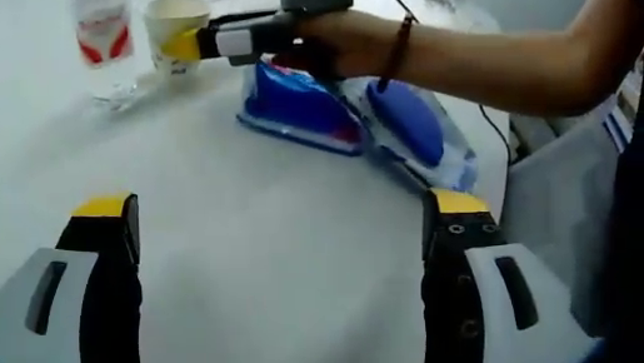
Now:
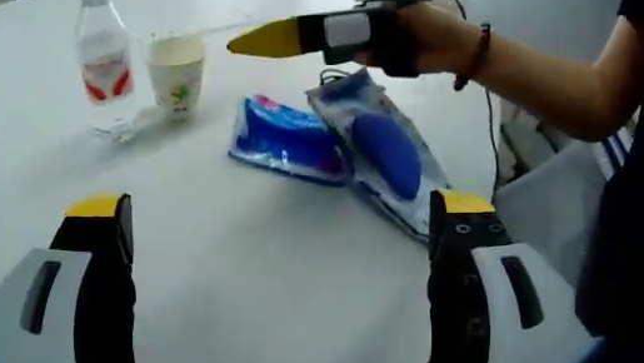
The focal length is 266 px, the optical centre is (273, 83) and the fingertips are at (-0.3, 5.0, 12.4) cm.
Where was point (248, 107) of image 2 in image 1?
[258, 67]
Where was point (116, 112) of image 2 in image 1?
[115, 77]
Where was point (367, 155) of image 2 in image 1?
[386, 121]
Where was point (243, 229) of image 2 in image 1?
[248, 200]
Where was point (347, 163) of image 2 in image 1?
[364, 129]
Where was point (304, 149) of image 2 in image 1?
[318, 114]
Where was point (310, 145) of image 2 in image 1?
[324, 111]
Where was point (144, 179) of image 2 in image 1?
[146, 149]
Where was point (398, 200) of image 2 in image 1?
[424, 166]
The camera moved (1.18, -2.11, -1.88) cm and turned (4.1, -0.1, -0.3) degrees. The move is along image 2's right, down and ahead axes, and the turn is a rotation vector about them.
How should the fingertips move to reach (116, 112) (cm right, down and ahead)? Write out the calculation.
In image 1: (115, 77)
Lens distortion: too large to triangulate
Depth ≈ 22.9 cm
Right of the camera ≈ -15.5 cm
Down from the camera ≈ 2.8 cm
Offset = (right, down, depth) − fingertips = (-15.5, 2.8, 22.9) − (-0.3, 5.0, 12.4) = (-15.2, -2.2, 10.5) cm
If I closed now, would that point be between the fingertips? no
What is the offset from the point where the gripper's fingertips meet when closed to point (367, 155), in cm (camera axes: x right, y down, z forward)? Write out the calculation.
In image 1: (386, 121)
Lens distortion: small
With the camera's turn undone = (386, 121) rotated by (-4.1, 0.1, 0.3) degrees = (388, 141)
Shift in x = 388 − 367 = 21 px
Pixels from centre = 388 − 273 = 115 px
Depth = (focal length × move right − pixels from centre × move ahead) / shift = (266 × 1.18 − 115 × (-1.88)) / 21 = (313.88 − (-216.2)) / 21 = 530.08 / 21 = 25.2 cm
Right of the camera ≈ 9.5 cm
Down from the camera ≈ 7.3 cm
Offset = (right, down, depth) − fingertips = (9.5, 7.3, 25.2) − (-0.3, 5.0, 12.4) = (9.8, 2.3, 12.8) cm
If I closed now, would that point be between the fingertips? no
